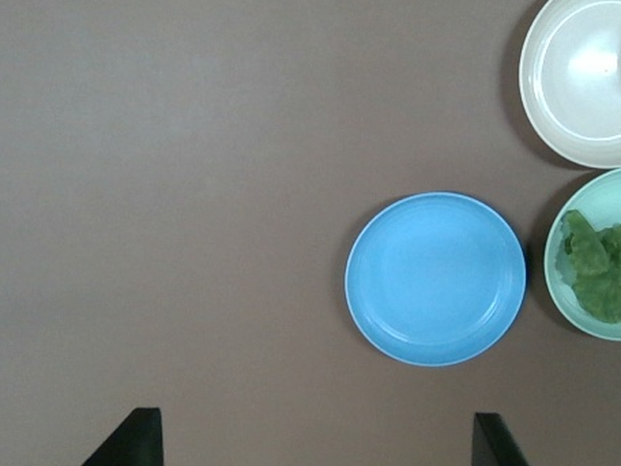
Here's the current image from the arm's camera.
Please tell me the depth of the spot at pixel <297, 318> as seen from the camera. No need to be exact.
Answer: roughly 61 cm
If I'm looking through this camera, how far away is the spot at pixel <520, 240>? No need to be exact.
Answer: roughly 57 cm
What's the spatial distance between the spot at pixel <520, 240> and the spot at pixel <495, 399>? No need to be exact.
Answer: roughly 20 cm
